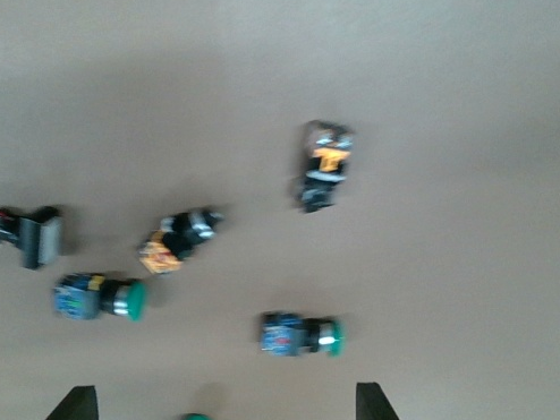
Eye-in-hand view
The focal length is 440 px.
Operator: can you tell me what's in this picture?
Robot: a blurry view of several small dark objects with blue, orange and teal parts scattered on a plain greyish surface, with two dark gripper tips at the bottom edge.
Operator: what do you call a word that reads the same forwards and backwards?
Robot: a palindrome
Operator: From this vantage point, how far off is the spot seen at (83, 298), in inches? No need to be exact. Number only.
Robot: 15
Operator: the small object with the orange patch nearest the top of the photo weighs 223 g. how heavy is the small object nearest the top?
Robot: it weighs 223 g.
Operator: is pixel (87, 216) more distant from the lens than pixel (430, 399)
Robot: no
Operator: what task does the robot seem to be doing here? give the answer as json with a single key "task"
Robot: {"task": "picking up small objects scattered on a flat surface"}
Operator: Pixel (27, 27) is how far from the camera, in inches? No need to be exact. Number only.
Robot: 13
